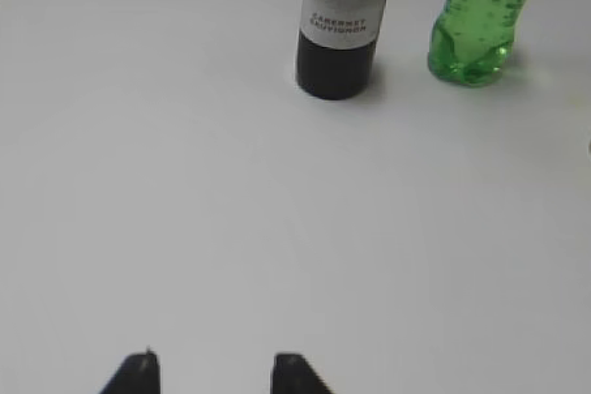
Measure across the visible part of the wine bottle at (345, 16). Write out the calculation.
Physical span ≈ 5.7 cm
Endpoints: (301, 10), (380, 21)
Apparent span = √((380 - 301)² + (21 - 10)²) = 80 px
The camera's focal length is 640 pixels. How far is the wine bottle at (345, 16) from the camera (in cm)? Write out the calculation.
Depth = focal length · physical span / apparent span = 640 · 5.7 / 80 = 45.6 cm
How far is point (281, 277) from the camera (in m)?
0.413
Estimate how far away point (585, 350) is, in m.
0.370
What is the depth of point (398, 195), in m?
0.453
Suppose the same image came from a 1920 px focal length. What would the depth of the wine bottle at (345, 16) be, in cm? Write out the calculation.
Depth = focal length · physical span / apparent span = 1920 · 5.7 / 80 = 136.8 cm
